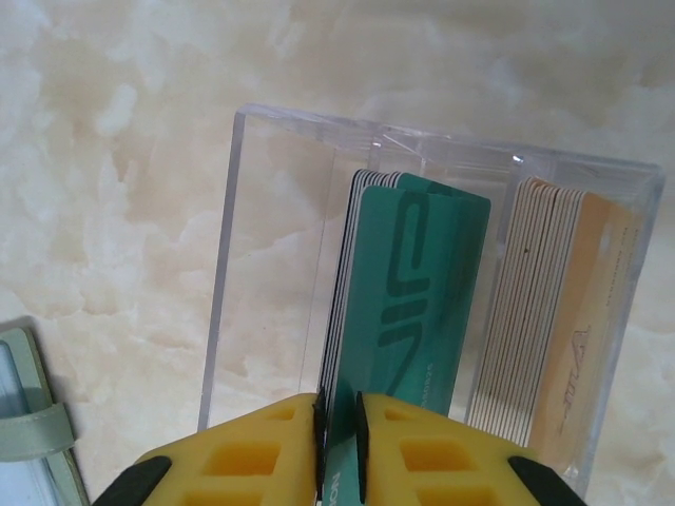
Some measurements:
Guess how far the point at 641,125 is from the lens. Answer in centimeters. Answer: approximately 13.4 centimeters
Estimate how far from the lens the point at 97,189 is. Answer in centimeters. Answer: approximately 18.6 centimeters
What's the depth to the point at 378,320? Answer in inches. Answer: approximately 3.7 inches
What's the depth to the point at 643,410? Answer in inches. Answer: approximately 5.5 inches
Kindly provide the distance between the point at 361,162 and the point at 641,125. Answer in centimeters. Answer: approximately 9.4 centimeters
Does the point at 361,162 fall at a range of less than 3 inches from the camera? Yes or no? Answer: no
